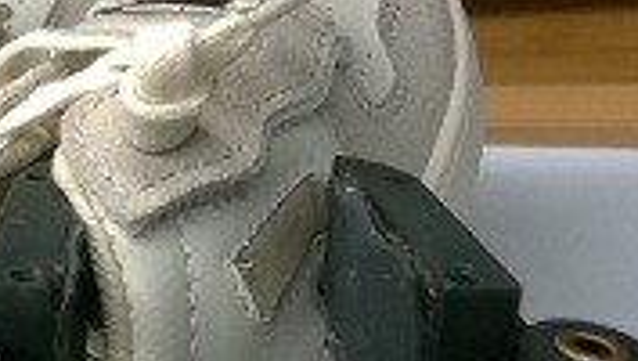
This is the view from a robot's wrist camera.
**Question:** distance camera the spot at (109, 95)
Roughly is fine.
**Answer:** ~4in

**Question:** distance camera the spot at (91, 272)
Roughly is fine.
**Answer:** ~3in

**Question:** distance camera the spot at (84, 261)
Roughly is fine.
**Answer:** ~3in

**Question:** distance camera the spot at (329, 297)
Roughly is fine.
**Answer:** ~4in

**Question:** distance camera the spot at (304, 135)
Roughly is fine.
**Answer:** ~4in

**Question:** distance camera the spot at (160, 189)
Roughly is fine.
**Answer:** ~3in

